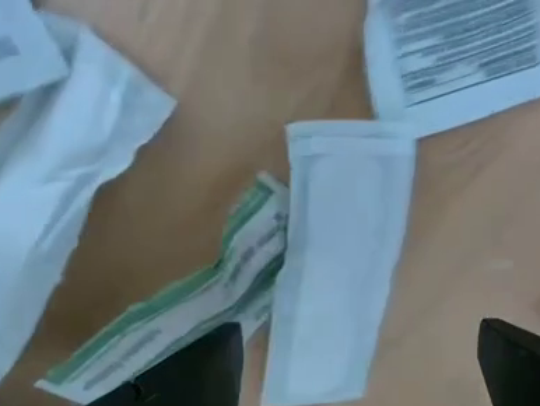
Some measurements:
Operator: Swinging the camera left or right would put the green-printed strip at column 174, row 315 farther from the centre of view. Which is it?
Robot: right
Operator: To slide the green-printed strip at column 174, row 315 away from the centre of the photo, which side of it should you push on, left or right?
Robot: right
